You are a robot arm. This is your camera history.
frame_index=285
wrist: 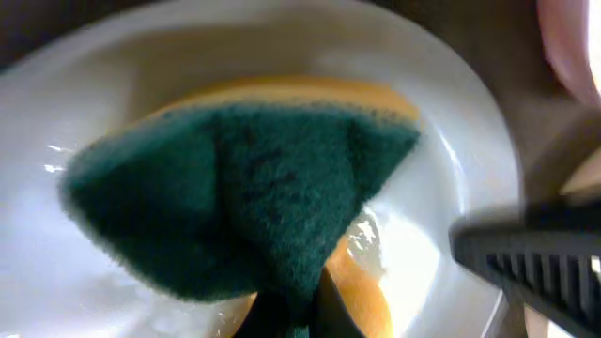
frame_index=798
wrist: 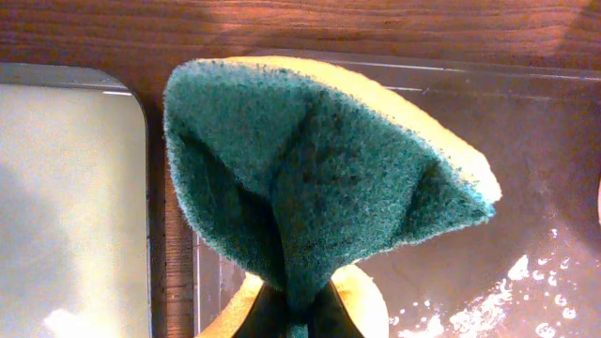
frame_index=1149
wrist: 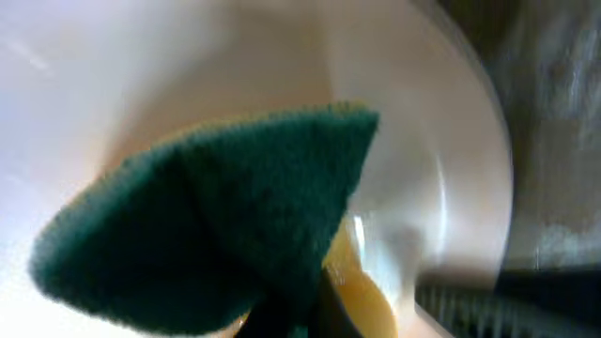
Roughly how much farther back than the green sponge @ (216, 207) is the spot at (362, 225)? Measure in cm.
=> 3.5 cm.
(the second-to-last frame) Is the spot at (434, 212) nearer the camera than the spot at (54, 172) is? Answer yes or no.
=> Yes.
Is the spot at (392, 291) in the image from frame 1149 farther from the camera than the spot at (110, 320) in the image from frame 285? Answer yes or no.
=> Yes.
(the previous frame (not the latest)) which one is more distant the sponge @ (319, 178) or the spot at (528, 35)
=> The spot at (528, 35).
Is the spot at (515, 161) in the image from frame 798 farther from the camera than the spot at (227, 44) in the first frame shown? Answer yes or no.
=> Yes.
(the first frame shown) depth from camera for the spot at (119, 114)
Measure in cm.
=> 8.1 cm.
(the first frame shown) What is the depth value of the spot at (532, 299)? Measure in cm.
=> 11.6 cm.
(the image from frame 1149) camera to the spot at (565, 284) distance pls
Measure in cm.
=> 9.9 cm.
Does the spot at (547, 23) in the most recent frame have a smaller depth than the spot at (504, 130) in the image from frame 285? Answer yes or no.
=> Yes.
